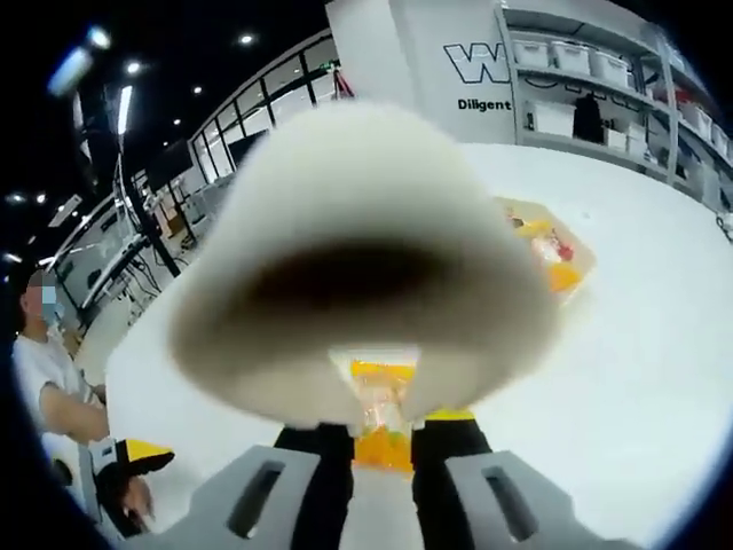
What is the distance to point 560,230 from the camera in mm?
186

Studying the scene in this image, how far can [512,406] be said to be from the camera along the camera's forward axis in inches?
4.76

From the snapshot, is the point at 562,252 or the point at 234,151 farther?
the point at 234,151

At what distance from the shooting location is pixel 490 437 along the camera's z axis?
11.0 cm

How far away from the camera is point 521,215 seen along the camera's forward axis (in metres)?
0.213

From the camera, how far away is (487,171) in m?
0.454

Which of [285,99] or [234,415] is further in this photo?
[285,99]

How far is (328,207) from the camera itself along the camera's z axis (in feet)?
0.119

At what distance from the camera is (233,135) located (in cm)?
349.2

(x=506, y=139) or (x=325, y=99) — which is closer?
(x=506, y=139)

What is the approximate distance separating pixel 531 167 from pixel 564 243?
1.370 ft

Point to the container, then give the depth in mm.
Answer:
(550, 246), 178 mm

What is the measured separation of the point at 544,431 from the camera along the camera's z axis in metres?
0.101

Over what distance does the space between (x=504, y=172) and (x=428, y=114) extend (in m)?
2.107

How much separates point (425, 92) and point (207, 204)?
12.251 ft

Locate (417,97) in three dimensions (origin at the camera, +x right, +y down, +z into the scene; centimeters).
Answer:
(35.4, -176.7, 173.4)

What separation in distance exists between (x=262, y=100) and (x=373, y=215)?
4.586 metres

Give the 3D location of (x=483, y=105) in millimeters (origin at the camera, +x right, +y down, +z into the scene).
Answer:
(991, -1719, 1660)
